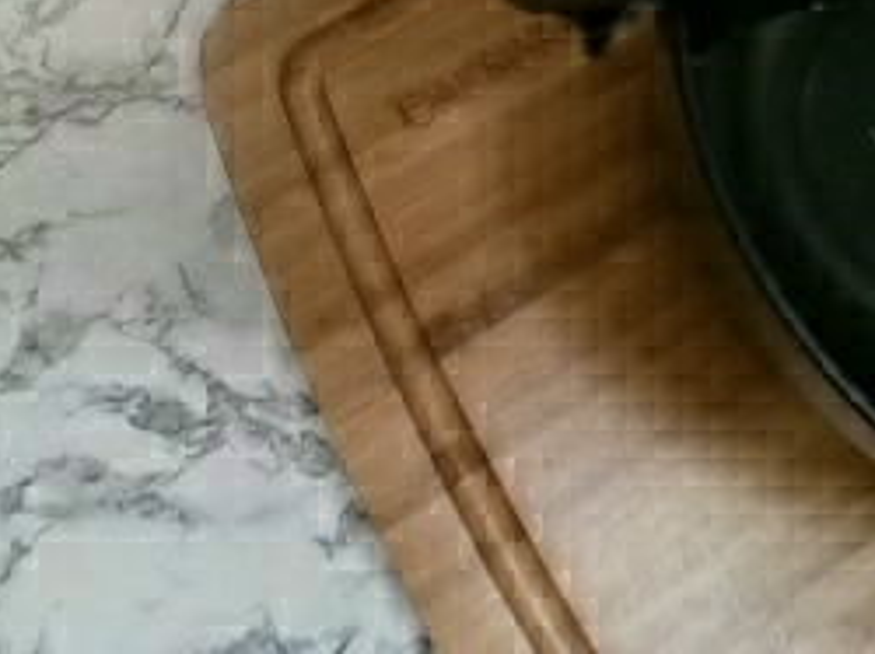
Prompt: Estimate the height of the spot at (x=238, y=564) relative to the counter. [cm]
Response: Approximately 0 cm.

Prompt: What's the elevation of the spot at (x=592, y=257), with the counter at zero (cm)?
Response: Approximately 2 cm.

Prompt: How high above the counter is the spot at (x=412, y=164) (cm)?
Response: Approximately 2 cm.

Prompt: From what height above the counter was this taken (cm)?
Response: Approximately 23 cm.

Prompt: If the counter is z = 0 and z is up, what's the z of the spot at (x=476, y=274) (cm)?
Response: Approximately 2 cm.

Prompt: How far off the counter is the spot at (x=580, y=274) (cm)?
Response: Approximately 2 cm.

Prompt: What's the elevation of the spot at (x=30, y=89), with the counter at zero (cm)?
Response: Approximately 0 cm.

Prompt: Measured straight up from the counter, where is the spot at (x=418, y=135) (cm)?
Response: Approximately 2 cm.

